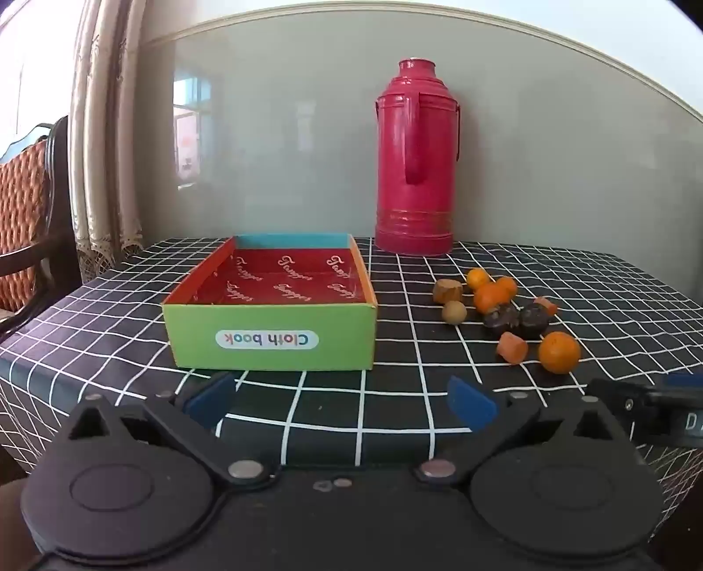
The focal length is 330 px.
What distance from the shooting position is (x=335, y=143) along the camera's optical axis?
62.5 cm

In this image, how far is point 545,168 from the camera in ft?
1.979

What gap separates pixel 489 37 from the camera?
503 mm

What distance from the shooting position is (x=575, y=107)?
1.756 ft

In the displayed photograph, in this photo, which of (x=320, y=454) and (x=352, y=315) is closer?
(x=320, y=454)

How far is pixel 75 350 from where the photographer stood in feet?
0.820

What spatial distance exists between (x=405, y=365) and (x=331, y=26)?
69.6cm

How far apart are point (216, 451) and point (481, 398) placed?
8.3 cm

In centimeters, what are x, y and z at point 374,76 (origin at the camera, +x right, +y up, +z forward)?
(5.8, 45.9, 56.6)

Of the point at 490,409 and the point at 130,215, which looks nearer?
the point at 490,409

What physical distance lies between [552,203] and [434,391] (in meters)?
0.646

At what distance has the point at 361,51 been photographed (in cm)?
54.5

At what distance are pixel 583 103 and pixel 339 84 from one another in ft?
1.925

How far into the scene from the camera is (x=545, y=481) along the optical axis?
0.159 ft

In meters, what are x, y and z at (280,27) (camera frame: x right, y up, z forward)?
(-0.143, 0.597, 0.528)

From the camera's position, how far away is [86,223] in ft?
1.806

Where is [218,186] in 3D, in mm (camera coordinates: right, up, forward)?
(-286, 249, 669)

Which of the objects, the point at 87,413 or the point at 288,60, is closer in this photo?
the point at 87,413

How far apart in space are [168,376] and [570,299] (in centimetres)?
48.7

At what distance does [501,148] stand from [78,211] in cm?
94.4

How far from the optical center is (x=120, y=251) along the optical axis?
0.625m

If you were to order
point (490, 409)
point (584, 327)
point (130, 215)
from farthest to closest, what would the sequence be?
point (130, 215) → point (584, 327) → point (490, 409)

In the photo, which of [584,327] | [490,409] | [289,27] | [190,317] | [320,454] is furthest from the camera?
[289,27]
